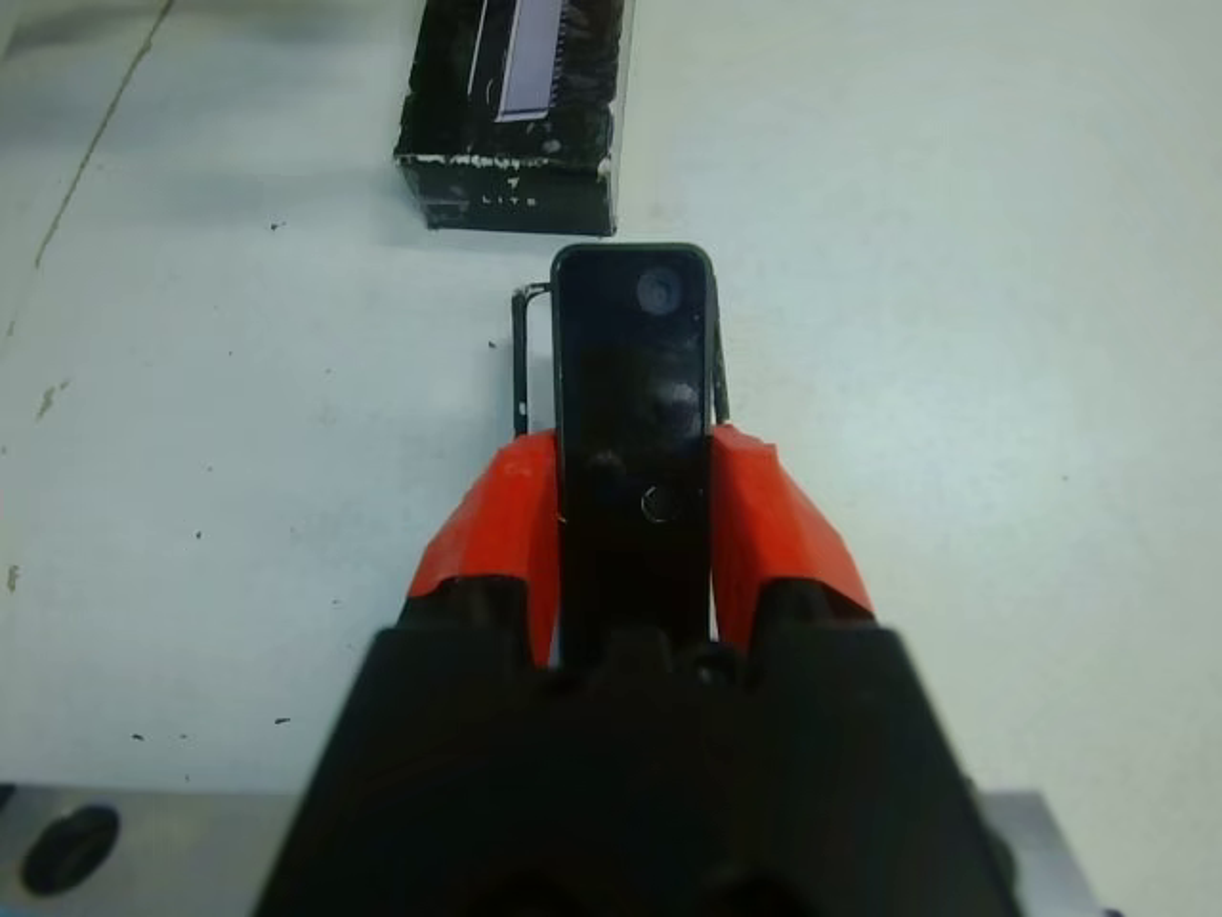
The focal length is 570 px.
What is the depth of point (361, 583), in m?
0.141
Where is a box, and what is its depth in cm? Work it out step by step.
Location: (510, 119)
Edges: (404, 106), (621, 118)
Span in pixels = sqrt((621 - 404)^2 + (118 - 106)^2) = 217 px
True span: about 5.5 cm
Depth = focal length * true span / span in pixels = 570 * 5.5 / 217 = 14.4 cm
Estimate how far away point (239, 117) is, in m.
0.175
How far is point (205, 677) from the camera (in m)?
0.137
